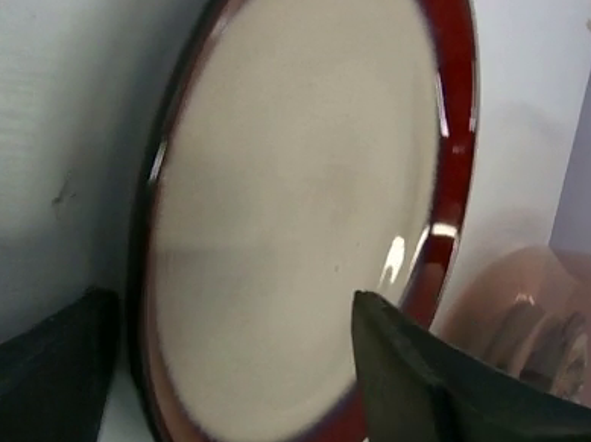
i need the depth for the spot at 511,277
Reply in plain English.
373mm or so.
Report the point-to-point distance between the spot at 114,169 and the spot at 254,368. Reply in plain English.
It comes to 83mm.
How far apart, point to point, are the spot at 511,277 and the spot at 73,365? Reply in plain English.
It comes to 316mm.
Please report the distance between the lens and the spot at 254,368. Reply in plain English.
Somewhere near 178mm.
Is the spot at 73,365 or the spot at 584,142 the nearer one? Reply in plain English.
Looks like the spot at 73,365.
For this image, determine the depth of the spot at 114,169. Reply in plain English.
The spot at 114,169 sits about 122mm away.
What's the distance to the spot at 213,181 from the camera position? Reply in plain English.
Roughly 142mm.
